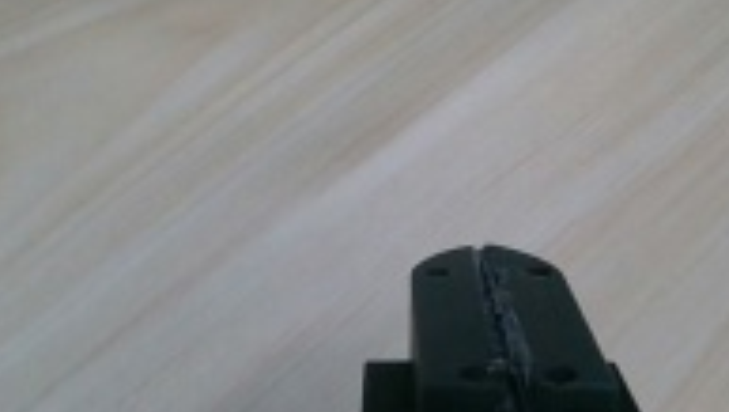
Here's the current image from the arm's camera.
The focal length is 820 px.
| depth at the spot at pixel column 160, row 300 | 16.4 cm. |
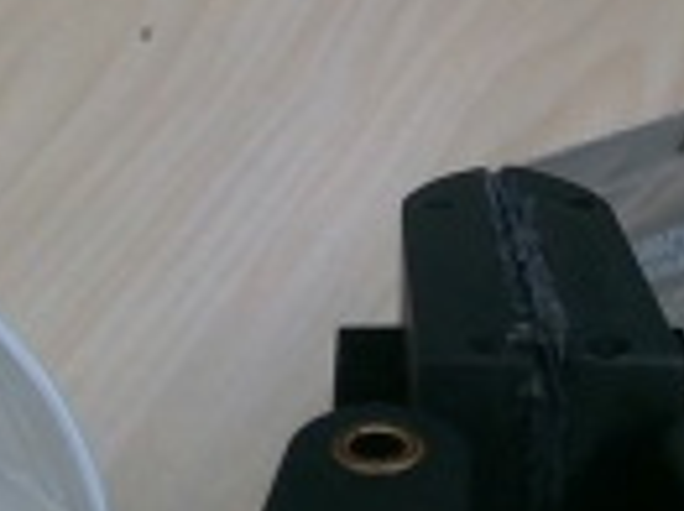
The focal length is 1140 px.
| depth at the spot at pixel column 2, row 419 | 18.0 cm. |
